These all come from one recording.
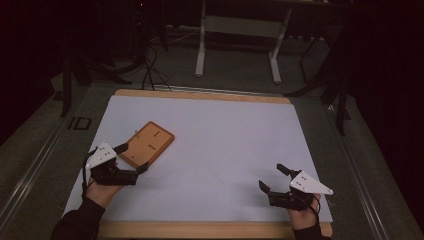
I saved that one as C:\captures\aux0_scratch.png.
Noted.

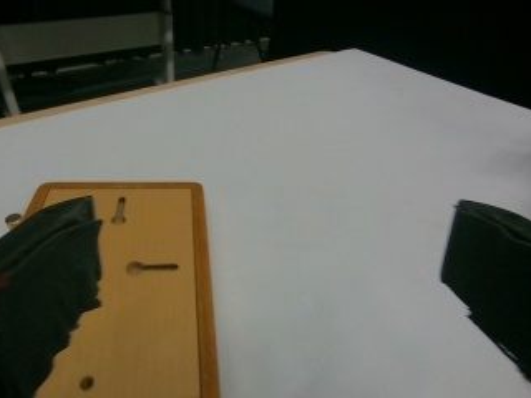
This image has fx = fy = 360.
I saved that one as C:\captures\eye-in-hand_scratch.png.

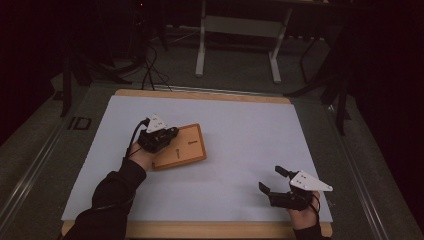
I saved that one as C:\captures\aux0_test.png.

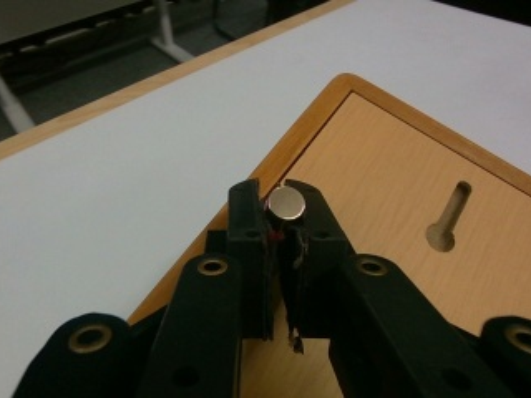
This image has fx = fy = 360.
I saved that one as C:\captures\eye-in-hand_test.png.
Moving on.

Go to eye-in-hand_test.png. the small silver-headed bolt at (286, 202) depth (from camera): 86 millimeters
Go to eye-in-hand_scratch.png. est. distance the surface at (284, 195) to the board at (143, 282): 153 millimeters
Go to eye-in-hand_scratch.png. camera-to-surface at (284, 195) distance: 318 millimeters
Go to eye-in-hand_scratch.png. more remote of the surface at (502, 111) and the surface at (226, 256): the surface at (502, 111)
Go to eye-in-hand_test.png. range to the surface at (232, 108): 331 millimeters
